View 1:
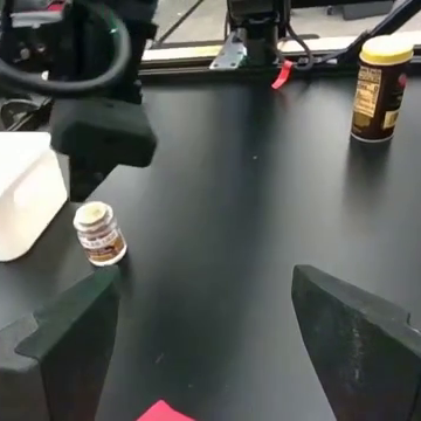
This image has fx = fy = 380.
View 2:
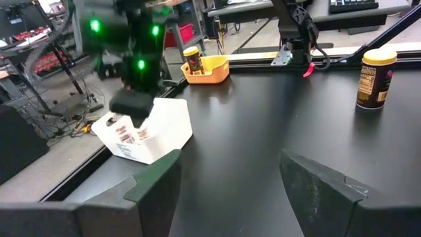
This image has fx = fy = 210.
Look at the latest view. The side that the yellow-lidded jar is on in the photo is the right.
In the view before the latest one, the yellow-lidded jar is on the right.
